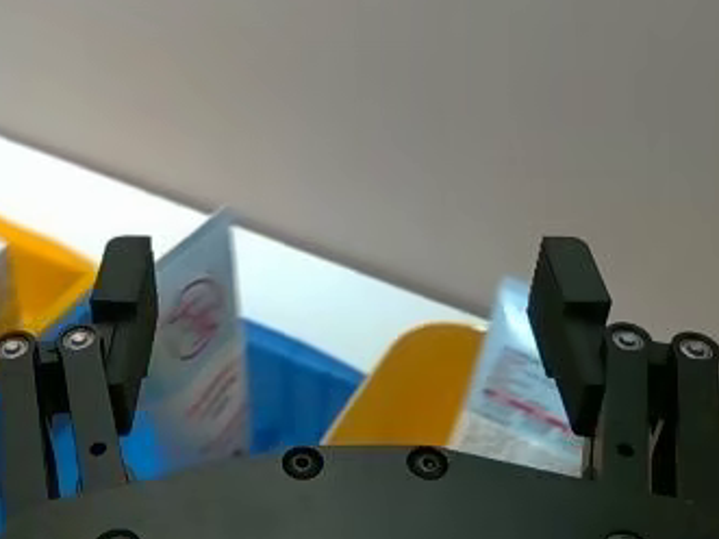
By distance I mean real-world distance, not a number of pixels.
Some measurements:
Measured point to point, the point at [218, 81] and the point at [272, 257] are 5.5 inches apart.
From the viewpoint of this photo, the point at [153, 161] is 25.3 inches away.
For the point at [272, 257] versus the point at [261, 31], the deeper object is the point at [272, 257].
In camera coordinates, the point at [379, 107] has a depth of 20.1 inches.
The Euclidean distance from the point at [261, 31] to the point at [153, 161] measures 6.7 inches.
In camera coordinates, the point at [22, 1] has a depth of 24.1 inches.
